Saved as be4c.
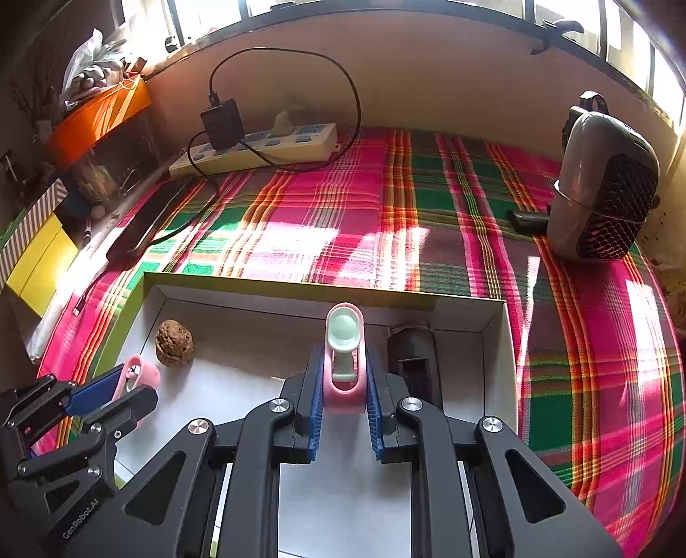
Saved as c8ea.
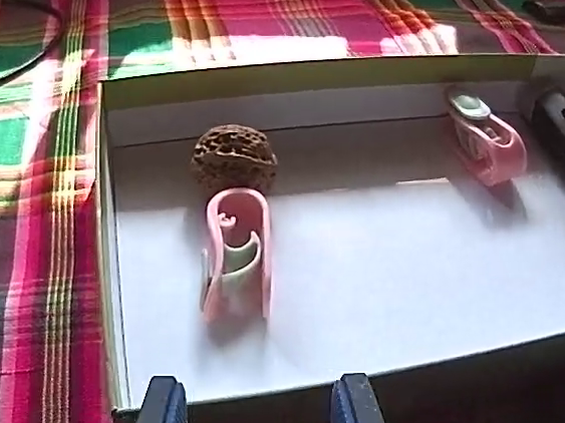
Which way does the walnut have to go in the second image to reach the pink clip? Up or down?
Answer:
down
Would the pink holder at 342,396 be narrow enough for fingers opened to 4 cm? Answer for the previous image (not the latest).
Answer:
yes
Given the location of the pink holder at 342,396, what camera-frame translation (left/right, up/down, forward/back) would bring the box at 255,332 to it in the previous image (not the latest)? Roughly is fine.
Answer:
5 cm right / 2 cm down / 6 cm back
